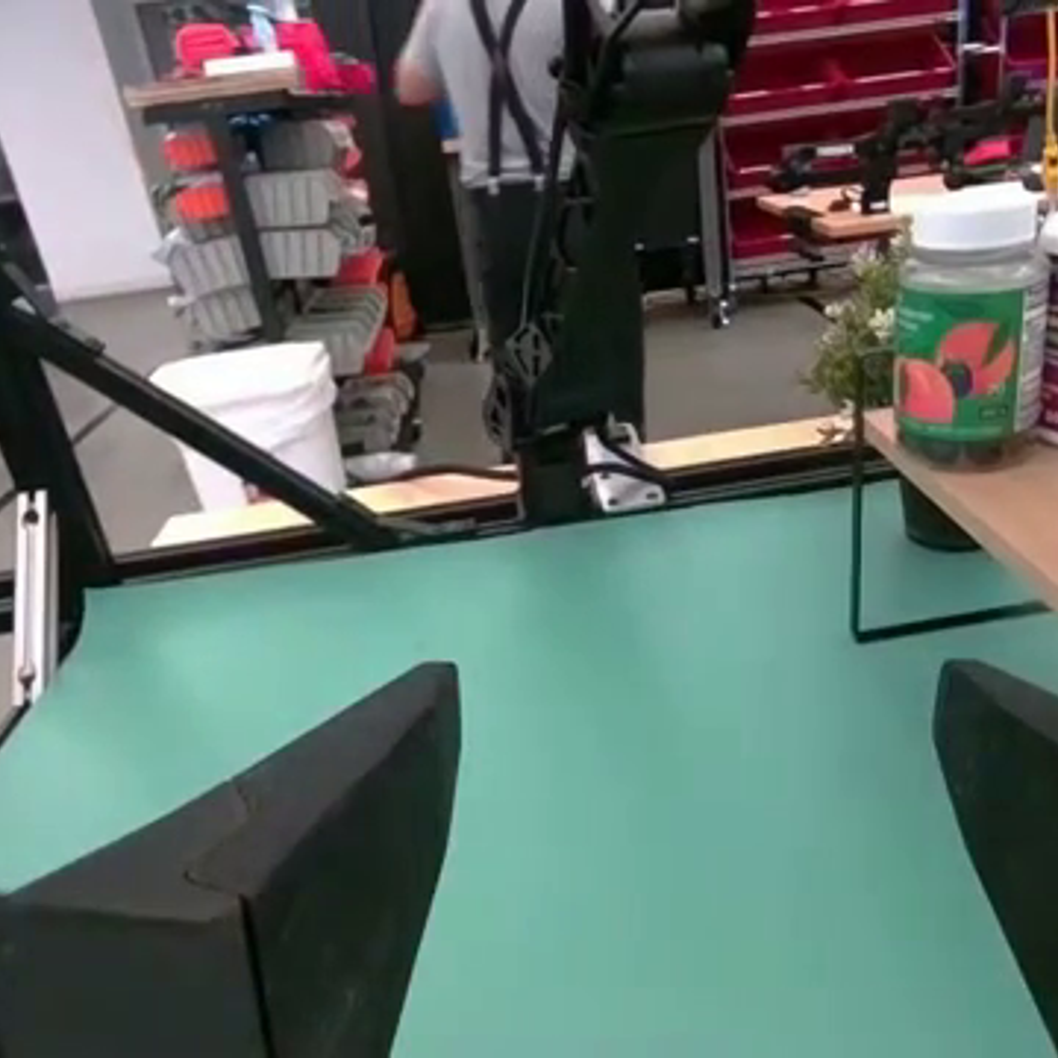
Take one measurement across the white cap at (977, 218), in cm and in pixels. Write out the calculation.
Physical size ≈ 4.9 cm
Edge pixels: (913, 225), (1036, 212)
Size in pixels = √((1036 − 913)² + (225 − 212)²) = 124 px
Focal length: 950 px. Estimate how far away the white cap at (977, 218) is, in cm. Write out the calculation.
Depth = focal length × physical size ÷ size in pixels = 950 × 4.9 ÷ 124 = 37.5 cm
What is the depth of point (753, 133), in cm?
393.0
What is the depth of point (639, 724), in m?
0.525
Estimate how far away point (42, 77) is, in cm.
454.7
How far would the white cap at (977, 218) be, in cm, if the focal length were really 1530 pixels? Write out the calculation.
Depth = focal length × physical size ÷ size in pixels = 1530 × 4.9 ÷ 124 = 60.5 cm
